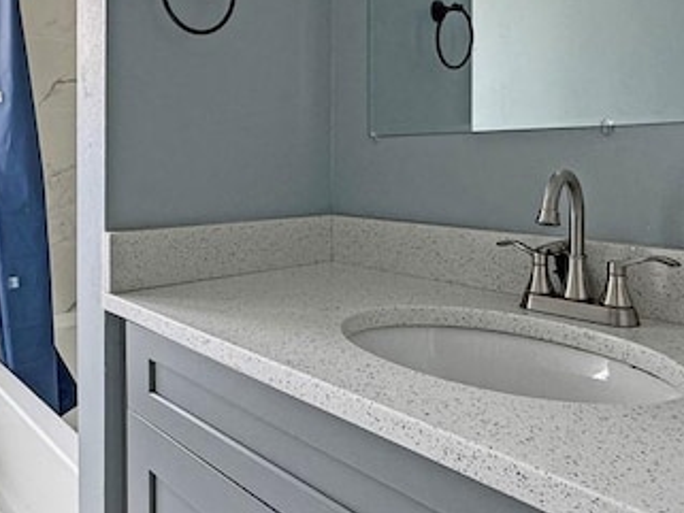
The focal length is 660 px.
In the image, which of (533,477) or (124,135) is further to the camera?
(124,135)

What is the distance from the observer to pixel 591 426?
2.13 ft

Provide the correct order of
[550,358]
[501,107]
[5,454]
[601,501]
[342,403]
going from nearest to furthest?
[601,501] → [342,403] → [550,358] → [501,107] → [5,454]

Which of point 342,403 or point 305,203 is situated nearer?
point 342,403

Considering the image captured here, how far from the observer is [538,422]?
654 mm

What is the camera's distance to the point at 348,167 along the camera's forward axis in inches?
60.6

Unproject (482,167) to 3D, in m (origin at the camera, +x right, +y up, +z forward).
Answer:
(0.25, 0.17, 1.33)

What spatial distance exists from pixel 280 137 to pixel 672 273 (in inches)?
29.8

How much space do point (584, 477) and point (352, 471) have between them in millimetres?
269

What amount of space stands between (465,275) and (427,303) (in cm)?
19

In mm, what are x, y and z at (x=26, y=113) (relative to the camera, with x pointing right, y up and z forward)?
(-1086, 495, 2097)

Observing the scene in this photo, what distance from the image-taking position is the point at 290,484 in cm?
82

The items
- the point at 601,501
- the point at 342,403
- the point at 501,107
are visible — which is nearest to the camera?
the point at 601,501

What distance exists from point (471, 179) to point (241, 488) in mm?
752

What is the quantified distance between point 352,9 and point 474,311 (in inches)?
30.1

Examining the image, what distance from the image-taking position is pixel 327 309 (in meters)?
1.07

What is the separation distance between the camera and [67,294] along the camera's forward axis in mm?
2714

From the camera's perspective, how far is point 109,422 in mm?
1145

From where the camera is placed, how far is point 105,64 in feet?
3.62

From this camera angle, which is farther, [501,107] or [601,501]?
[501,107]

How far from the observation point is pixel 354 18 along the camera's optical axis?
1.50 m

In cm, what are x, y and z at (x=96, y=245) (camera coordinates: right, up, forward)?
(-46, 2, 116)

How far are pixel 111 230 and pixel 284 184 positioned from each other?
1.44 feet
